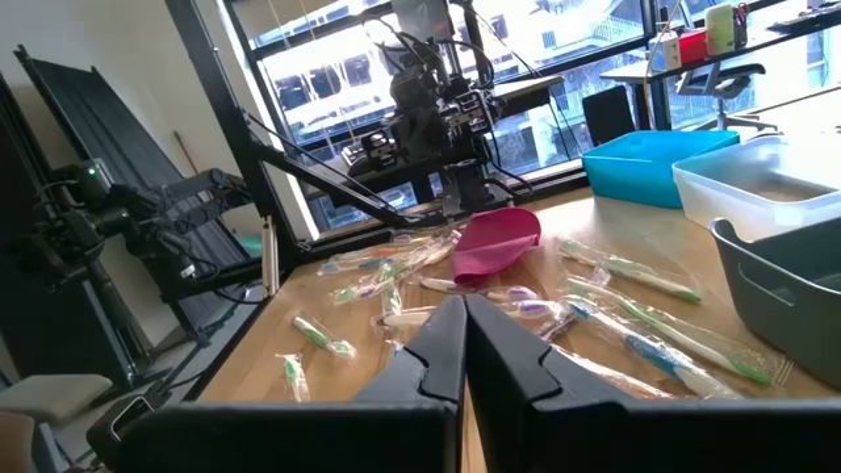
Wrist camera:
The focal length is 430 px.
Which way to the smooth grey bin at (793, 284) from the tool tip, left or right?
=> Right.
How far must I push the gripper forward so the fingertips line up with the smooth grey bin? (Unit: cm)
=> About 12.8 centimeters.
